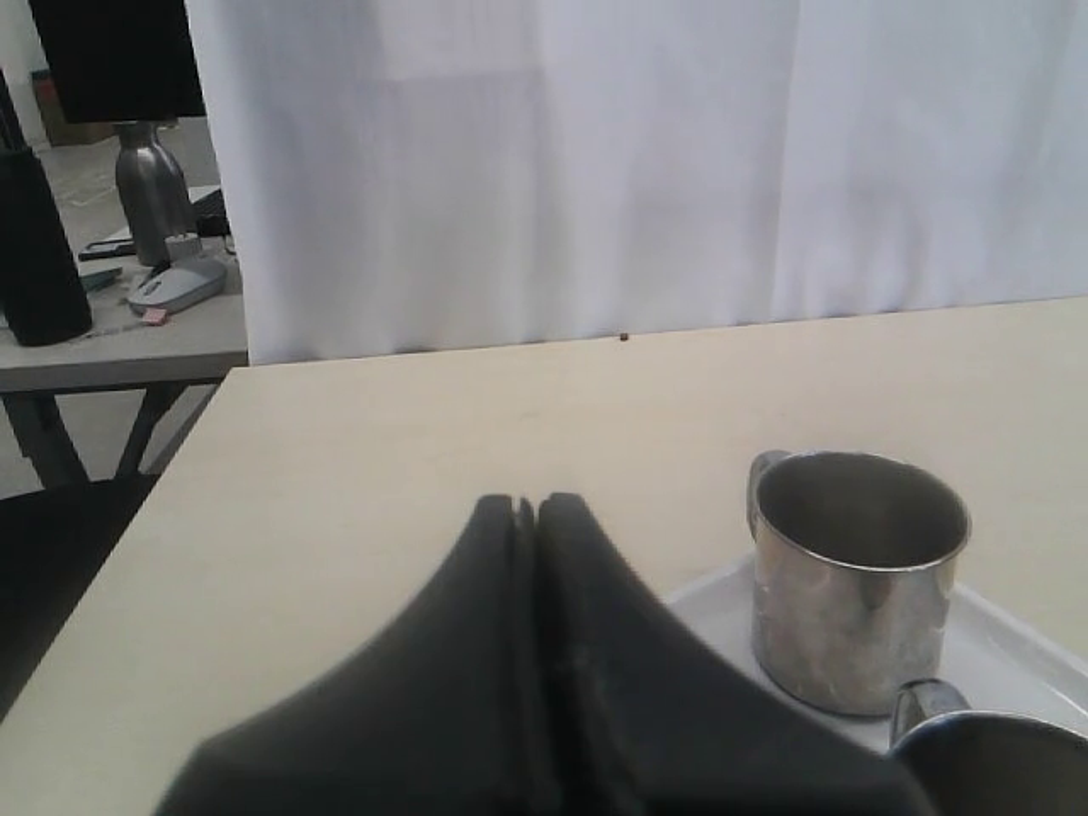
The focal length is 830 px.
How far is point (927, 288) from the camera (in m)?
0.70
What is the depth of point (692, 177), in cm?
64.3
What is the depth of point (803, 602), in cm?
34.0
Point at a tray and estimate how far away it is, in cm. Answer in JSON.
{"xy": [1003, 663], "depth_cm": 37.2}
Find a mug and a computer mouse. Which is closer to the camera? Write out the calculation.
Mug: pixel (859, 534), depth ≈ 37.9 cm
Computer mouse: pixel (191, 281), depth ≈ 95.8 cm
Compare the depths: 37.9 < 95.8
Closer: mug
